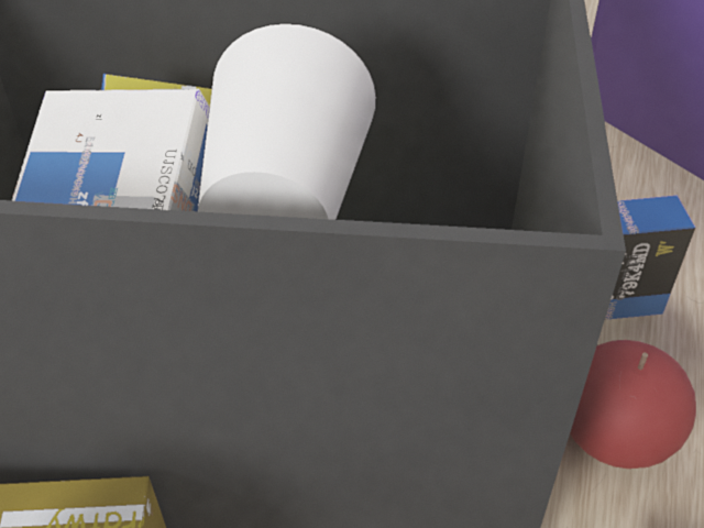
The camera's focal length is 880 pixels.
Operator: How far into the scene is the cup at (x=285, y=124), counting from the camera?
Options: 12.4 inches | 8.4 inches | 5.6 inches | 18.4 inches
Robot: 12.4 inches
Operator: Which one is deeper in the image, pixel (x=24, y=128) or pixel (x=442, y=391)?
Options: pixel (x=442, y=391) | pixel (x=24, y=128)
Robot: pixel (x=24, y=128)
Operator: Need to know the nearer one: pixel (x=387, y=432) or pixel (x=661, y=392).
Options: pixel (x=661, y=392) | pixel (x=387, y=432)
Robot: pixel (x=387, y=432)
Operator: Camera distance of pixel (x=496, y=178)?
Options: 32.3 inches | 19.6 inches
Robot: 19.6 inches
